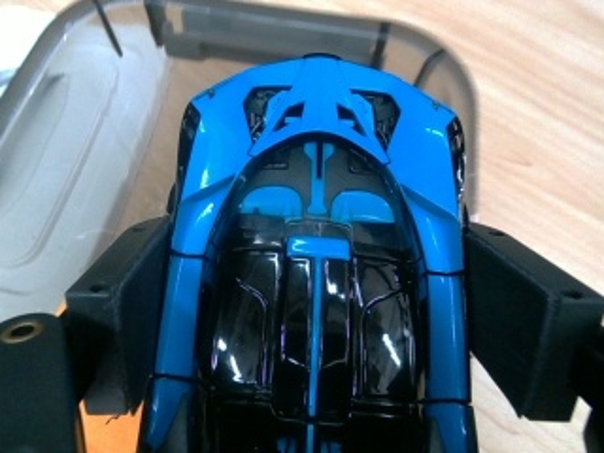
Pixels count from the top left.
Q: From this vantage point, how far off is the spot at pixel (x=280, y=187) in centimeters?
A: roughly 8.5cm
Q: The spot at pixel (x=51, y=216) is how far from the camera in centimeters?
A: roughly 25.6cm
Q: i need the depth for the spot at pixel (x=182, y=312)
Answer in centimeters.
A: roughly 7.5cm
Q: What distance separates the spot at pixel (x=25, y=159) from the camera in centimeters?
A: roughly 27.1cm
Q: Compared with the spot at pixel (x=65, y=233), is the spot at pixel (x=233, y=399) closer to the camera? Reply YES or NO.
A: YES
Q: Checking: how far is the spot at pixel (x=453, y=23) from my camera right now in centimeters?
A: roughly 33.7cm
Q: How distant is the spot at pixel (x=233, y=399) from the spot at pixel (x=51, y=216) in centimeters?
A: roughly 24.1cm
